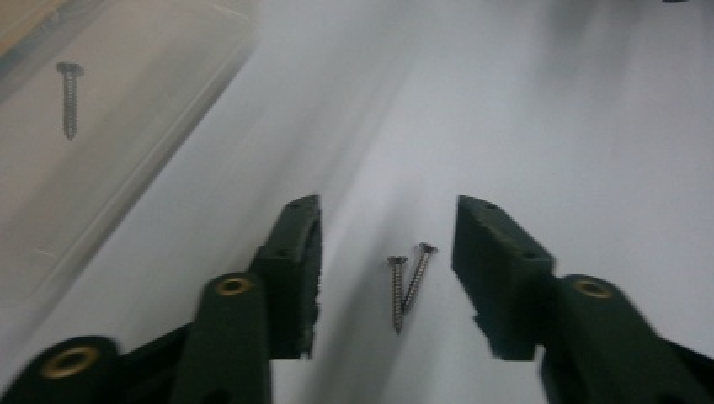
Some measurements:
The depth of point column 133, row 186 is 0.13 meters.
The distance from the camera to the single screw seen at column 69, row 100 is 0.14 meters.
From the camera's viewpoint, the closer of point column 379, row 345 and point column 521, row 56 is point column 379, row 345.
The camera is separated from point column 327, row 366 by 0.11 meters.
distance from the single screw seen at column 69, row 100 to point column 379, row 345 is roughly 0.15 meters
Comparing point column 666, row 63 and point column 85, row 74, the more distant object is point column 666, row 63.
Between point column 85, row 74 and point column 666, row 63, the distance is 0.27 meters.
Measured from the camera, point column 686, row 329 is 0.13 meters away.
